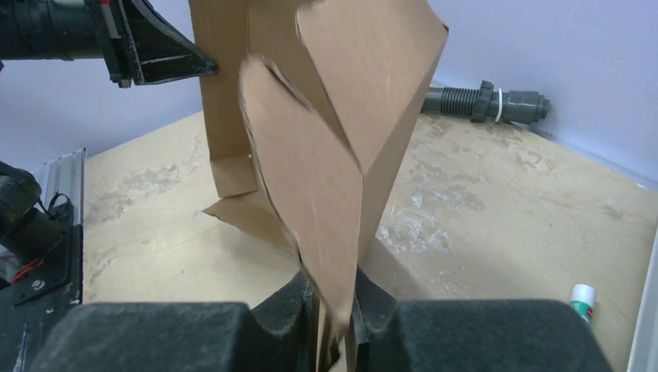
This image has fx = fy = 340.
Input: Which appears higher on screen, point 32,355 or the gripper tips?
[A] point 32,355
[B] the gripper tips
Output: B
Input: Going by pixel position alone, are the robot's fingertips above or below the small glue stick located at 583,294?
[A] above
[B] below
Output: A
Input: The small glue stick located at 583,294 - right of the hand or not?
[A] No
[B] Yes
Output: B
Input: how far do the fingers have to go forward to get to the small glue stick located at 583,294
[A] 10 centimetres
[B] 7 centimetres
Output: B
